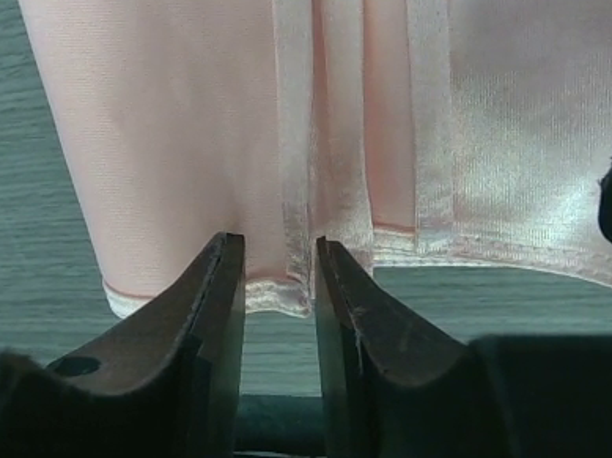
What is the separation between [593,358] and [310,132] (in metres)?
0.111

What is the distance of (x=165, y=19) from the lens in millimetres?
133

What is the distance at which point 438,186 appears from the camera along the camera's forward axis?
0.146 meters

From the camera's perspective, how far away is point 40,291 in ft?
0.663

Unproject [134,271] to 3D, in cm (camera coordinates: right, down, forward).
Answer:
(-4.4, 1.1, 15.8)

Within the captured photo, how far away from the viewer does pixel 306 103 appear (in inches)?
5.44

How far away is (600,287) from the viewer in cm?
15.9

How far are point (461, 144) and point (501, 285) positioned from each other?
44mm

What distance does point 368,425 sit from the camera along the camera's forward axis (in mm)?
63

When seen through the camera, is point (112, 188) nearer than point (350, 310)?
No

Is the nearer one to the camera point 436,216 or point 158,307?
point 158,307

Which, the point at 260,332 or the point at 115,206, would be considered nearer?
the point at 115,206

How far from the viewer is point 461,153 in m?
0.143

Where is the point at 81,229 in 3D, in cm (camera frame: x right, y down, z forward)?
(-6.8, 0.0, 18.6)

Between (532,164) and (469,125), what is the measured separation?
0.017 meters

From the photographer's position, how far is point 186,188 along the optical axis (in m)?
0.150

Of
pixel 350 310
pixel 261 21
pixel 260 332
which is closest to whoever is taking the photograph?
pixel 350 310

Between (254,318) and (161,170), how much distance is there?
0.061 metres

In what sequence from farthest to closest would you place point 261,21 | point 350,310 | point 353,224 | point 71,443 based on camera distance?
point 353,224, point 261,21, point 350,310, point 71,443

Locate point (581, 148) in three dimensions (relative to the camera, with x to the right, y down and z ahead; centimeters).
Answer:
(6.1, -1.8, 13.6)

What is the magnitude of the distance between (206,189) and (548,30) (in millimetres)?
85

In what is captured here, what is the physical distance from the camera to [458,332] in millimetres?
175

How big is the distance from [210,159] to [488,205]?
0.067m
